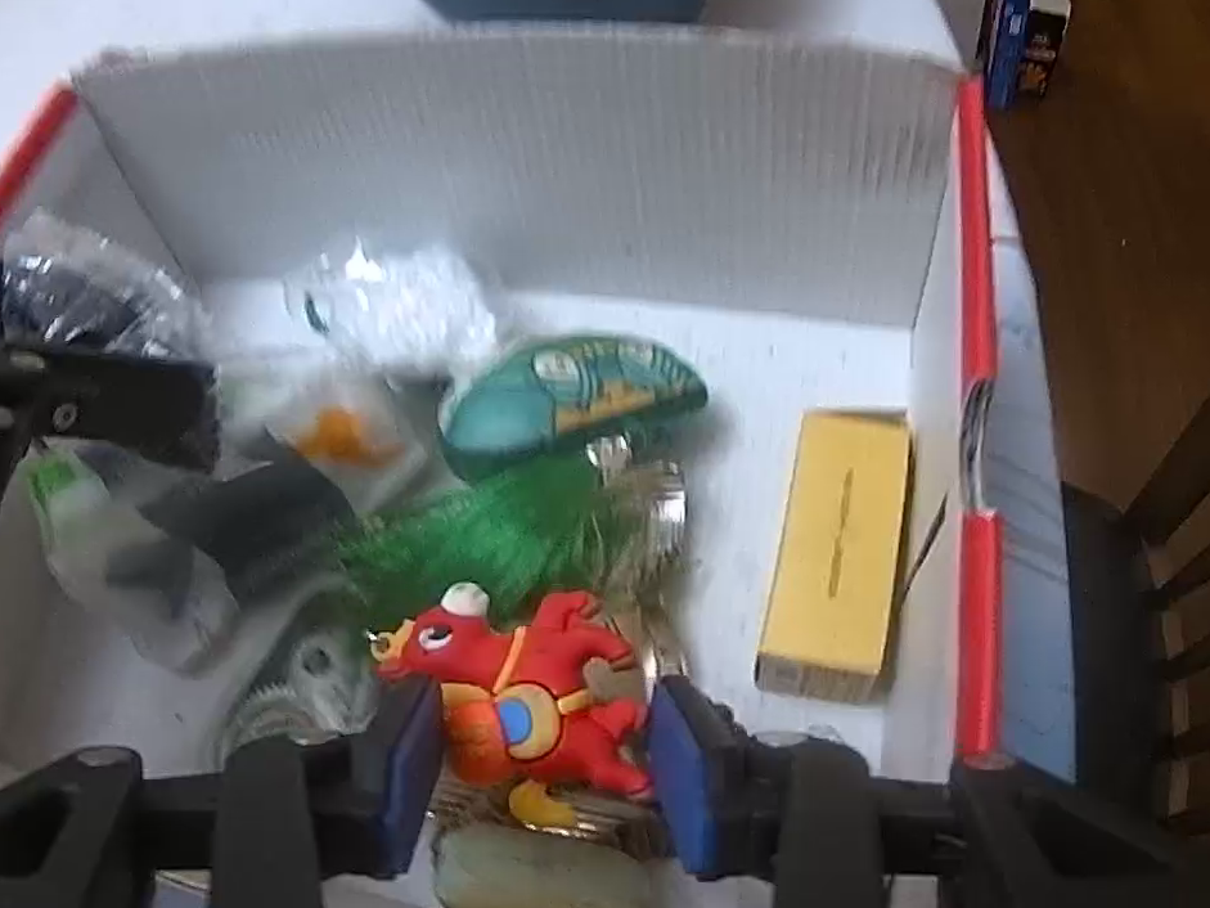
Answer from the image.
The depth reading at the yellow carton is 21.9 centimeters.
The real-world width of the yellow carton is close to 3.0 centimeters.
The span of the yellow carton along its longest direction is 7.4 centimeters.
